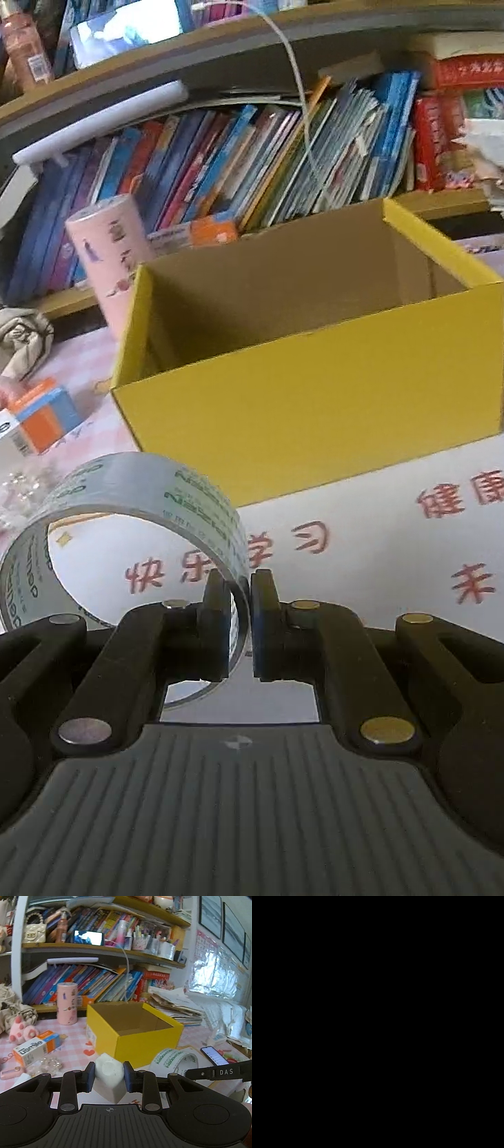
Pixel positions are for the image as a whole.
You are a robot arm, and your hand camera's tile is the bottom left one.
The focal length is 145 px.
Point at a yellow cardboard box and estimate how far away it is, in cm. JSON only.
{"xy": [139, 1035], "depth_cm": 33.5}
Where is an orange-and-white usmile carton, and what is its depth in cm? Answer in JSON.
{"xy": [36, 1049], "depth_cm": 35.8}
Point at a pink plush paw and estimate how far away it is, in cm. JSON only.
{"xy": [22, 1031], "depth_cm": 38.9}
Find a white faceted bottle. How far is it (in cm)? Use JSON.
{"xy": [109, 1073], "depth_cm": 13.3}
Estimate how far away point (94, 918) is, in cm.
54.1
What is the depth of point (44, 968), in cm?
53.4
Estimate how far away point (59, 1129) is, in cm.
4.4
